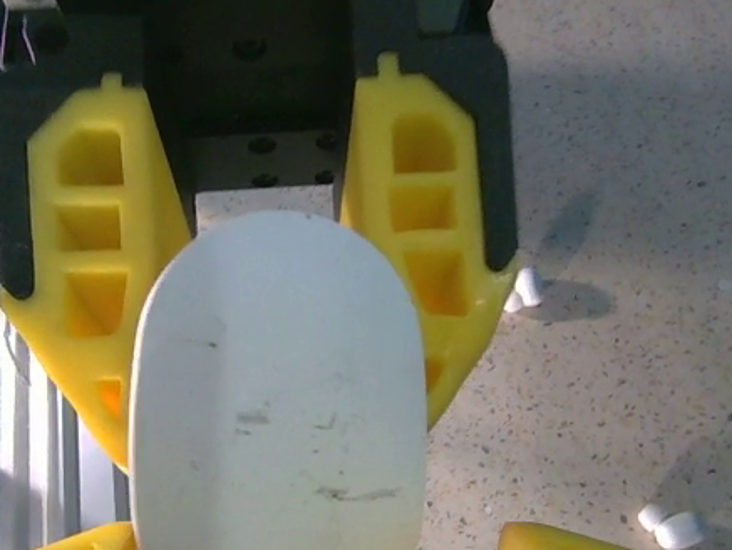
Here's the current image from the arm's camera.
(1) Point (223, 123) is how far from the camera? (Unit: cm) Leave out the unit.
Solution: 14.7
(2) How far is it from point (57, 175) over to point (156, 39)? (Unit: cm) Leave out the unit.
Solution: 3.7
(3) What distance is point (57, 175) from the camera at? (Unit: cm) Leave out the unit.
Solution: 10.2
(4) please estimate depth for point (97, 495)
(Unit: cm) Leave out the unit.
Solution: 34.4
(5) How far is point (30, 361) to point (2, 373)? (Unit: cm) Leave out the unit.
Solution: 2.0
